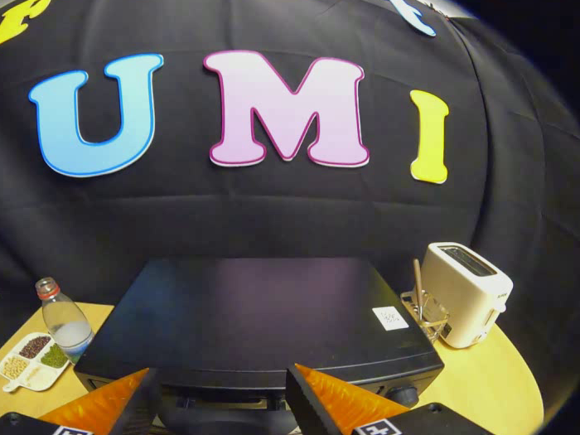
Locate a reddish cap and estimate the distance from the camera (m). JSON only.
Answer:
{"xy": [48, 291], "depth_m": 0.211}

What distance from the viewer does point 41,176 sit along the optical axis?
428 millimetres

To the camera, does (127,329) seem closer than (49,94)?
Yes

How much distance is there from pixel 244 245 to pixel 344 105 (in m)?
0.44

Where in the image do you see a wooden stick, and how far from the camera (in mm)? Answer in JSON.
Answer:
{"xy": [418, 279], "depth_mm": 494}

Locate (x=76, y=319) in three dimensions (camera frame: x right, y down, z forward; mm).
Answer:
(-252, 135, 229)

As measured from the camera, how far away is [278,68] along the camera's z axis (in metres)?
0.53

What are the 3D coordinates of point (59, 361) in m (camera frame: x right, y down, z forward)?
(-0.379, 0.272, 0.268)

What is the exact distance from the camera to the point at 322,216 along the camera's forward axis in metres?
0.63

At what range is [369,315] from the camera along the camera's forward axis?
24.1 cm

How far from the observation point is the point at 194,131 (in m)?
0.52

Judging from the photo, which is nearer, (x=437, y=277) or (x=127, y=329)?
(x=127, y=329)

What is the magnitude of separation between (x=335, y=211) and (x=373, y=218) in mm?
109

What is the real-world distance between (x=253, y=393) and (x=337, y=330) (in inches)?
3.87

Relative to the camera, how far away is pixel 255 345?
0.631 ft

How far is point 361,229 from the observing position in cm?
66.4

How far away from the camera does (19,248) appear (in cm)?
42.3

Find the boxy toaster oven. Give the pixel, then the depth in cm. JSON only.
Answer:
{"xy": [256, 322], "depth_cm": 22.1}

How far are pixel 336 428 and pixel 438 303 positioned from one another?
0.45 metres

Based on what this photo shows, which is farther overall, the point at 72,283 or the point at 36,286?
the point at 72,283
